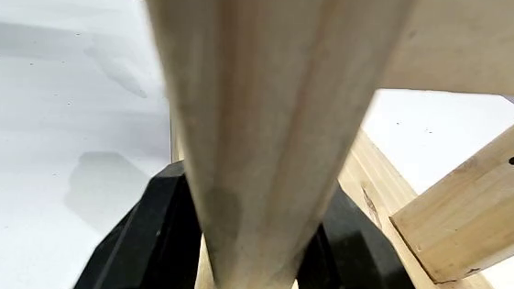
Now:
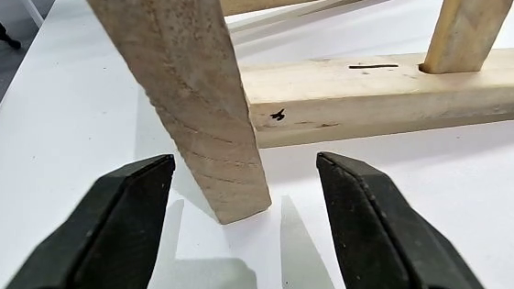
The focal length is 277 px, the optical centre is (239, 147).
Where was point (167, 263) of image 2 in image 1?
out of view
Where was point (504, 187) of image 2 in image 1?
out of view
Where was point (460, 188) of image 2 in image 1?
out of view
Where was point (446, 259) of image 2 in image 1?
on the gripper
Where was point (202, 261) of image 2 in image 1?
out of view
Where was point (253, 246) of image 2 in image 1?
out of view
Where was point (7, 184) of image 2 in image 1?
out of view
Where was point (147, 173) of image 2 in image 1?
on the gripper
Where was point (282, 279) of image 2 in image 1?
out of view
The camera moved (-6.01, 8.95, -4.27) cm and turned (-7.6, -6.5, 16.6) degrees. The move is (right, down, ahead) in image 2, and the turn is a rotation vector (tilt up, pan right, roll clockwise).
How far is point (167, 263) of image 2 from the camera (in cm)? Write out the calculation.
Match in image 1: out of view, so can't triangulate
Estimated depth ≈ 11.8 cm
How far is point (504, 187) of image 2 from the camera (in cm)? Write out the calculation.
Match in image 1: out of view, so can't triangulate
Estimated depth ≈ 12.0 cm
